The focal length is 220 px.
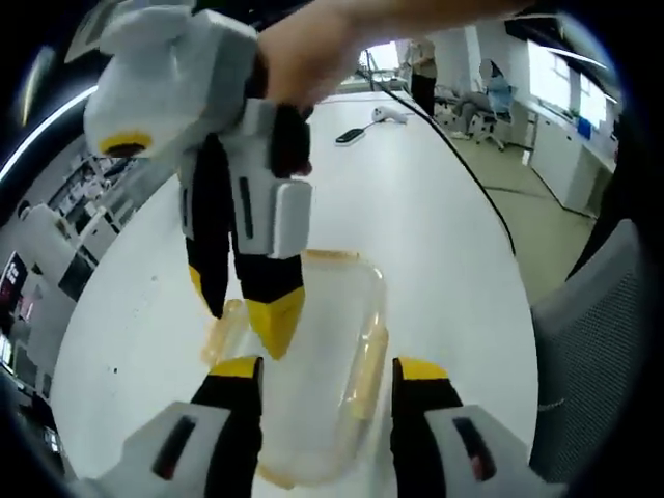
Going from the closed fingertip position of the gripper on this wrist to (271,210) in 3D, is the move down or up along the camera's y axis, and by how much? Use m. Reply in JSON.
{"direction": "up", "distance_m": 0.070}

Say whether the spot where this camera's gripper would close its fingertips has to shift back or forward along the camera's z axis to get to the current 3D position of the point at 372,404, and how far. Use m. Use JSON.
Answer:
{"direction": "forward", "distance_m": 0.033}

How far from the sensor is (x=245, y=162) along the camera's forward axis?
0.082 meters

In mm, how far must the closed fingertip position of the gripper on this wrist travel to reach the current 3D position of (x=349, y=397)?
88

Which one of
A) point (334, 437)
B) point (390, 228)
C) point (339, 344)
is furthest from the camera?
point (390, 228)

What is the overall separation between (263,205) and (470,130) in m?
3.771

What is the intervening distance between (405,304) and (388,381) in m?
0.081

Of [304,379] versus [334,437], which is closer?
[334,437]

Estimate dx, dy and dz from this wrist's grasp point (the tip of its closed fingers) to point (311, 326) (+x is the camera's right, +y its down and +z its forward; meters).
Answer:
(-0.015, 0.021, 0.097)

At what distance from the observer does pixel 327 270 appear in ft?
0.869

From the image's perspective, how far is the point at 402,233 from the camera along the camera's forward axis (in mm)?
280

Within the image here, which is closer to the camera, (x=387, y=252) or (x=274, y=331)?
(x=274, y=331)

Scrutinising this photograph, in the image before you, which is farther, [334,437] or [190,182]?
[334,437]

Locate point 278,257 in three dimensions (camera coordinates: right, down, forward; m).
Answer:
(-0.021, 0.000, 0.092)

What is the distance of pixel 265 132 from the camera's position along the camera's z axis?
7.3 centimetres

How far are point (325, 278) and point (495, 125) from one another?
3678mm

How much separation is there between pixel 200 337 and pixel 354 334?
0.631 ft

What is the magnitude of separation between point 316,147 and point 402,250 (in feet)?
1.362

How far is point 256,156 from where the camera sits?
7.9 cm

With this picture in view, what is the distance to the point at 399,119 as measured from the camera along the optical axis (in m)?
0.597

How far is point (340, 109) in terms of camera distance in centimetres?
85.8

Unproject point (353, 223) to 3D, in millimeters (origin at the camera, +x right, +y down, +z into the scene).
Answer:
(35, -49, 310)

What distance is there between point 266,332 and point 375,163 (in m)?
0.412

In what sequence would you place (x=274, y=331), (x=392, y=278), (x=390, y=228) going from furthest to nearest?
(x=390, y=228)
(x=392, y=278)
(x=274, y=331)

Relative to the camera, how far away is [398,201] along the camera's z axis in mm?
324

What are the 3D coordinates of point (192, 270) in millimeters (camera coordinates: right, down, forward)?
(-100, 9, 138)

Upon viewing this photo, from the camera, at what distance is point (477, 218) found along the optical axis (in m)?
0.271
